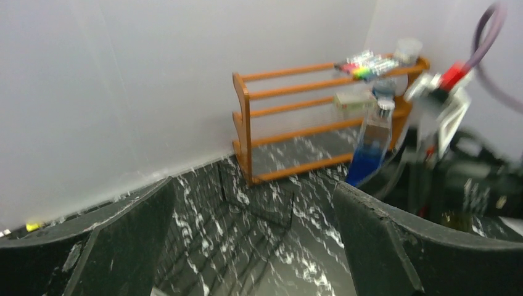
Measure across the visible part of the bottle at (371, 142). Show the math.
True size ≈ 6.1 cm
Edge pixels: (358, 138), (387, 147)
Apparent size = sqrt((387 - 358)^2 + (147 - 138)^2) = 30 px
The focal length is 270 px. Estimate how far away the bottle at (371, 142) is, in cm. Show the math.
Distance from the camera = focal length * true size / apparent size = 270 * 6.1 / 30 = 54.9 cm
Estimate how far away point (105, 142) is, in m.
0.669
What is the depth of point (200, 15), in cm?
61.3
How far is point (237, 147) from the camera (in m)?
0.833
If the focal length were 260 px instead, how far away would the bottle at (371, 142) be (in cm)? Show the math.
Distance from the camera = focal length * true size / apparent size = 260 * 6.1 / 30 = 52.9 cm
